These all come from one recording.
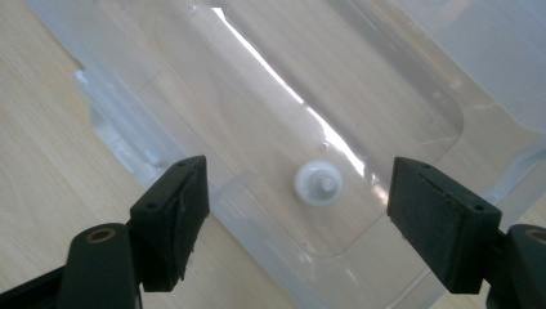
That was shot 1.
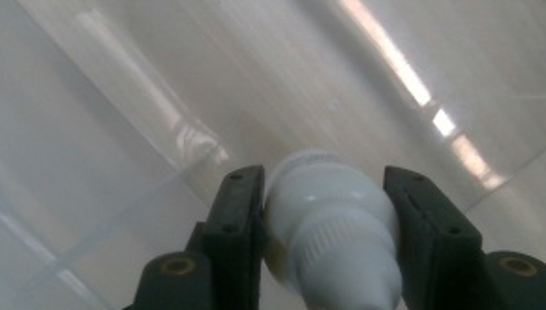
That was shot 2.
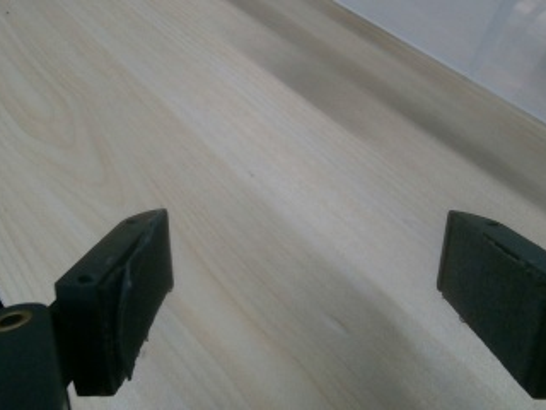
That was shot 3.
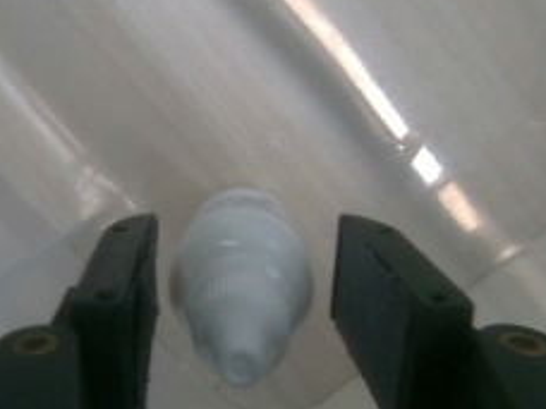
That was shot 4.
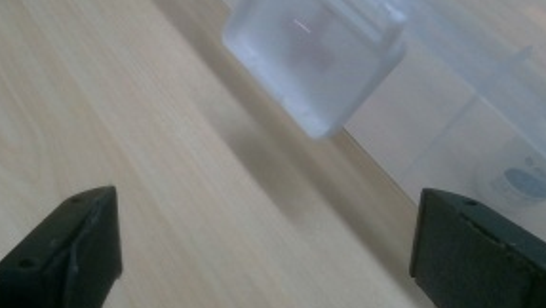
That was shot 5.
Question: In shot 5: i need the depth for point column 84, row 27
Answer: 25.0 centimetres

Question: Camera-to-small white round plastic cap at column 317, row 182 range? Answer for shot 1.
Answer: 15.9 centimetres

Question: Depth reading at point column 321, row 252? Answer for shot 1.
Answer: 22.4 centimetres

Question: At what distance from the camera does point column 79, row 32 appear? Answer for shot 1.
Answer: 24.2 centimetres

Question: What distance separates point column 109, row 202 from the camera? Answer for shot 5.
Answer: 8.8 centimetres

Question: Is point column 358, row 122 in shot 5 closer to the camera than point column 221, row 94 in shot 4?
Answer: no

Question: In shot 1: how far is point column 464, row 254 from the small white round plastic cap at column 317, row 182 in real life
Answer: 9.3 centimetres

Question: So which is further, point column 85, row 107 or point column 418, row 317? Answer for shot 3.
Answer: point column 85, row 107

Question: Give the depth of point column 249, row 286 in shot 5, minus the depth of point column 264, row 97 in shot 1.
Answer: -4.0 centimetres

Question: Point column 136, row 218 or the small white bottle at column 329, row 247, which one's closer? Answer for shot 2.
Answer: the small white bottle at column 329, row 247

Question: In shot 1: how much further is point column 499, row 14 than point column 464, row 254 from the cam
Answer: 16.8 centimetres

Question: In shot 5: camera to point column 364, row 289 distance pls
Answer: 19.7 centimetres

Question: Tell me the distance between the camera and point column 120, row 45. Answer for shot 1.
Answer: 23.9 centimetres

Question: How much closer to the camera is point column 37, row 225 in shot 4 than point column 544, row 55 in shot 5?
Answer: 9.9 centimetres

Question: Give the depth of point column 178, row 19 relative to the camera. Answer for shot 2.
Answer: 16.7 centimetres

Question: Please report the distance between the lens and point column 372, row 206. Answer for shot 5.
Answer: 21.3 centimetres

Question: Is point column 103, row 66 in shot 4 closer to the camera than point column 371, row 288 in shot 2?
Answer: no

